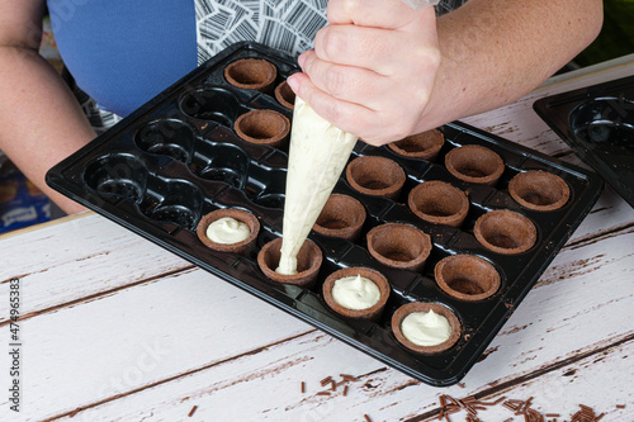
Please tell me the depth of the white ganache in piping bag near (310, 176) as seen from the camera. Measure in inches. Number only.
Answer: 22.7
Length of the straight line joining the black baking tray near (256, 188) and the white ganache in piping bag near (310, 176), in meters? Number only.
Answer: 0.121
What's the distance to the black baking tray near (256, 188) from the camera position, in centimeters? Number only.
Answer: 69.1
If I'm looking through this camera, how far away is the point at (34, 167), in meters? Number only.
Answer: 0.776
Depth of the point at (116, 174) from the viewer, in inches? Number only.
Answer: 26.8
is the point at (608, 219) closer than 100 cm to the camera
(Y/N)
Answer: Y.
